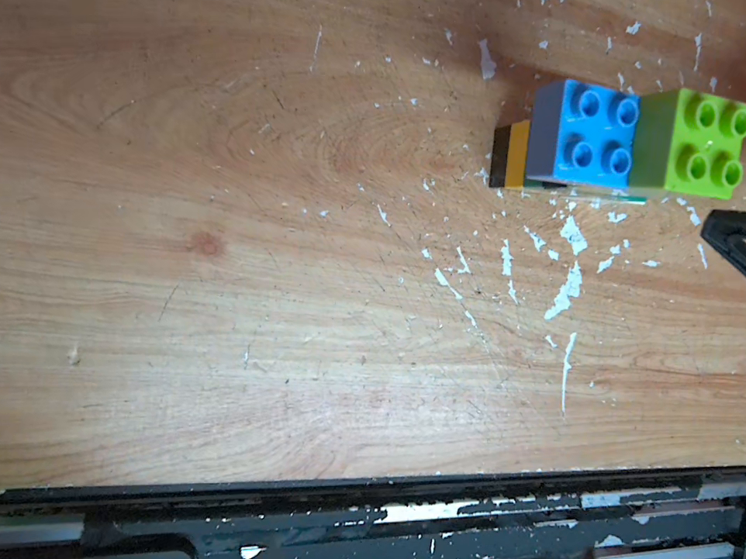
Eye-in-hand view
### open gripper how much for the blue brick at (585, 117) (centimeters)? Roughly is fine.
4

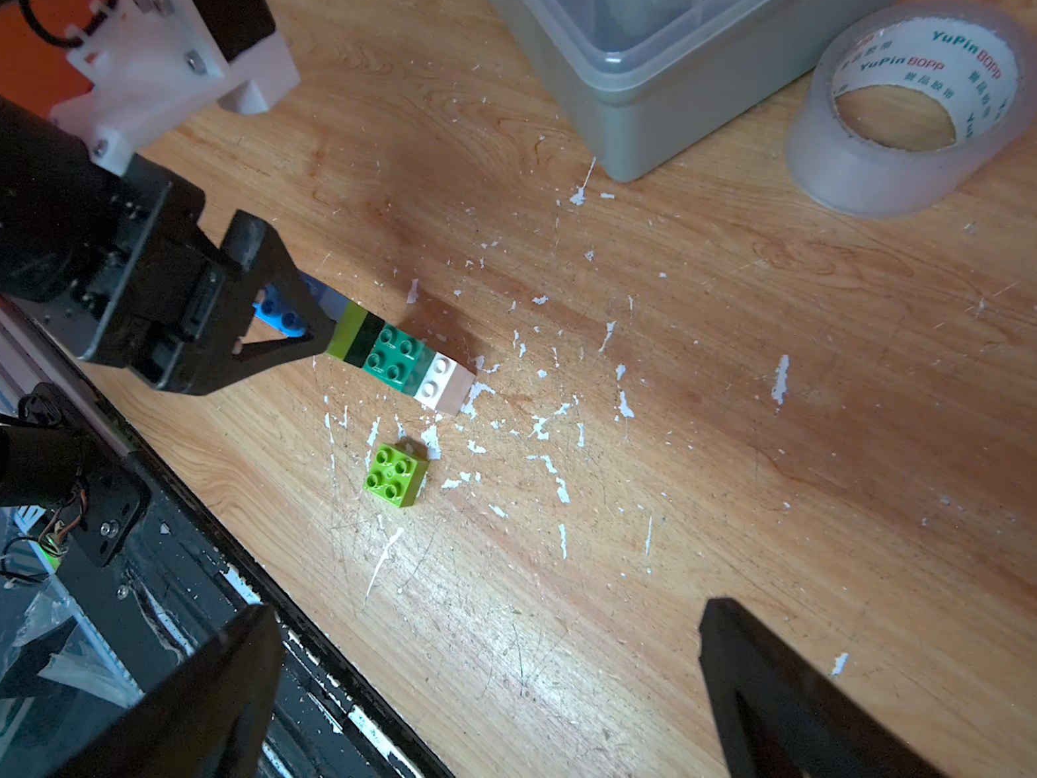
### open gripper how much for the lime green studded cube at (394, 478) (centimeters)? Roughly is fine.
4

